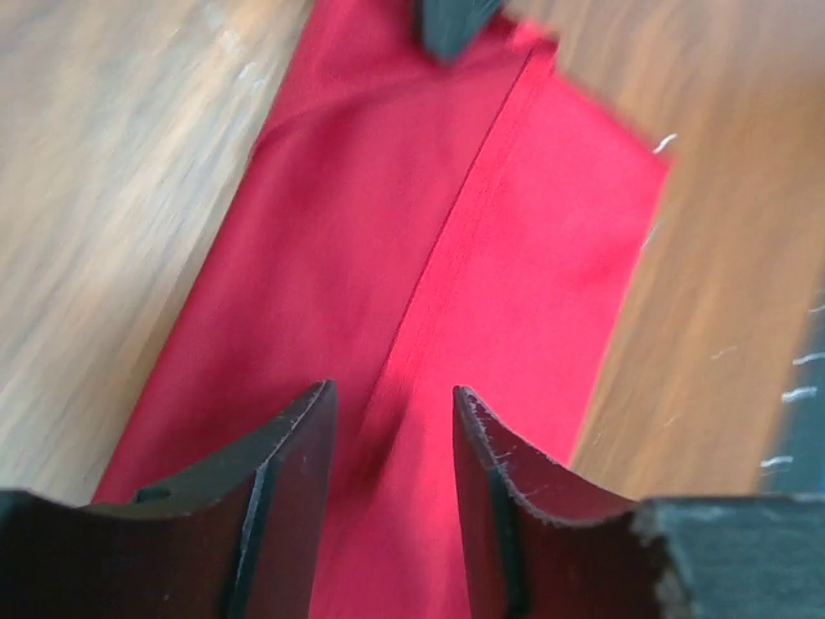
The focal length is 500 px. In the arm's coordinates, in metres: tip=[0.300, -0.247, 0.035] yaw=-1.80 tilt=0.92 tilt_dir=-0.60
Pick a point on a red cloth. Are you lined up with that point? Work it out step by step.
Red cloth: pixel (433, 228)
Going straight down, the gripper lands at: (368, 386)
Gap right in the image ≈ 0.023 m
Gap up in the image ≈ 0.054 m
Image right, in the arm's axes = (cos(yaw), sin(yaw)) = (cos(-1.80), sin(-1.80)) = (-0.227, -0.974)
Image up, in the arm's axes = (-sin(yaw), cos(yaw)) = (0.974, -0.227)
Move = gap right × image right + gap up × image up = 0.023 × (-0.227, -0.974) + 0.054 × (0.974, -0.227) = (0.047, -0.035) m
Goal = tip + move = (0.300, -0.247) + (0.047, -0.035) = (0.347, -0.282) m
Distance to move = √(0.047² + (-0.035)²) = 0.059 m
Lined up (within 0.02 m)? 0.059 ≥ 0.02, so no
